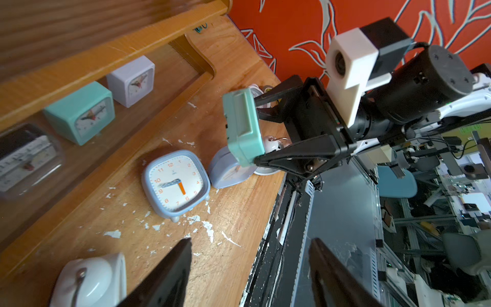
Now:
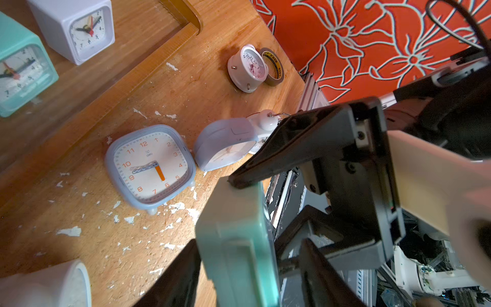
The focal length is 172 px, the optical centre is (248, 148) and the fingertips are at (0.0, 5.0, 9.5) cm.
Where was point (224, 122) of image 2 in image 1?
[233, 146]
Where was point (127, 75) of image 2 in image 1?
[160, 113]
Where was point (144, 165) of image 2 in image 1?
[170, 181]
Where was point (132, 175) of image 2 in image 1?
[161, 189]
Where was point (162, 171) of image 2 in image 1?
[183, 187]
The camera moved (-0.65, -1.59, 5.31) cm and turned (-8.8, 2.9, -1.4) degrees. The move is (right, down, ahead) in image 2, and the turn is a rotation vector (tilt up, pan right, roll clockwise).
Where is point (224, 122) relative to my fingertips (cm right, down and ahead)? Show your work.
In image 1: (233, 146)
Lens distortion: small
Without the rotation = (233, 146) rotated by (8.8, -2.9, 1.4) degrees = (224, 119)
Shift in y = 119 - 122 = -3 px, too small to triangulate
Depth ≈ 23.9 cm
Right of the camera ≈ -3.3 cm
Down from the camera ≈ -3.4 cm
Offset = (right, down, depth) - fingertips = (-3.3, -3.4, 23.9) - (0.0, 5.0, 9.5) = (-3.3, -8.4, 14.4) cm
Would the fingertips close on that exact spot? no
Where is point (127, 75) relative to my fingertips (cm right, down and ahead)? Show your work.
In image 1: (160, 113)
Lens distortion: small
Without the rotation = (160, 113) rotated by (8.8, -2.9, 1.4) degrees = (146, 80)
Shift in x = 146 - 127 = 19 px
Pixels from centre = 146 - 248 = -102 px
Depth = (focal length * move right - pixels from centre * move ahead) / shift = (172 * (-0.65) - (-102) * 5.31) / 19 = (-111.8 - (-541.62)) / 19 = 429.82 / 19 = 22.6 cm
Right of the camera ≈ -15.9 cm
Down from the camera ≈ -9.0 cm
Offset = (right, down, depth) - fingertips = (-15.9, -9.0, 22.6) - (0.0, 5.0, 9.5) = (-15.9, -14.0, 13.1) cm
Would the fingertips close on that exact spot? no
